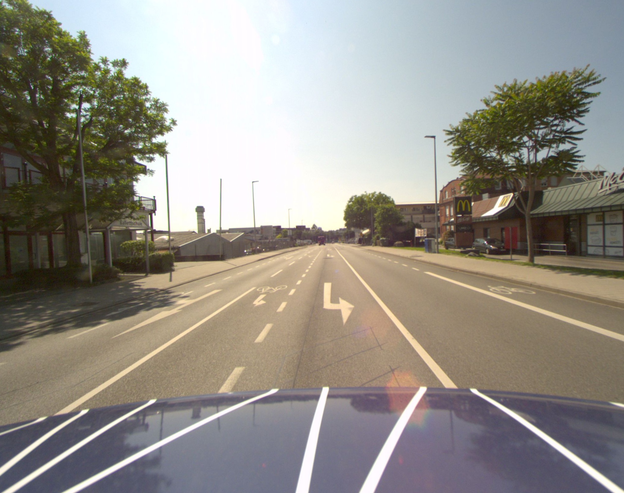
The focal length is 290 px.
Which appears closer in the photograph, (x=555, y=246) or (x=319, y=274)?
(x=319, y=274)

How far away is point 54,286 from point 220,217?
14082 mm

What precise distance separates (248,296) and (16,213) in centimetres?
1073

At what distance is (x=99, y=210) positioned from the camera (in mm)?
13603

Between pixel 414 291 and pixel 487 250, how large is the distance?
67.9 feet

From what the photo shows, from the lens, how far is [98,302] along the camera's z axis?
969 cm

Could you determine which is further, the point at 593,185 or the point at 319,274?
the point at 593,185

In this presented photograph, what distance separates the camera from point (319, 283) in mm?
10734

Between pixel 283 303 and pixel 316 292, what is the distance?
5.05 ft

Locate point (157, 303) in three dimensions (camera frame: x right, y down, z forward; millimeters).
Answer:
(-4815, 1796, 9317)

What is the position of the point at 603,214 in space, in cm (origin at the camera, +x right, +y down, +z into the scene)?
(1909, -210, 1781)

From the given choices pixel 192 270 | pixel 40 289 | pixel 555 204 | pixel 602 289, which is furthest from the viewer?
pixel 555 204

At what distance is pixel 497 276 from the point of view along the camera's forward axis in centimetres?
1044

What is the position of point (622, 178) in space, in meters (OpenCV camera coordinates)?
(18.58, -4.04, 16.22)

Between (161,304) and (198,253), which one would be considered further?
(198,253)

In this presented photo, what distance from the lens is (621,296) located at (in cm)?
658

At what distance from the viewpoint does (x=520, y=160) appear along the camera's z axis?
12.2 meters

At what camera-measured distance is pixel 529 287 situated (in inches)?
328

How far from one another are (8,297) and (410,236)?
44.3m

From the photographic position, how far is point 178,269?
1957 centimetres

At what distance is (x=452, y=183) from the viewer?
213ft

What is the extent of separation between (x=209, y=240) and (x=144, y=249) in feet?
58.9

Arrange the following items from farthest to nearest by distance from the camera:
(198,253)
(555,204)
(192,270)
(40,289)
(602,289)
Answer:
(198,253) → (555,204) → (192,270) → (40,289) → (602,289)
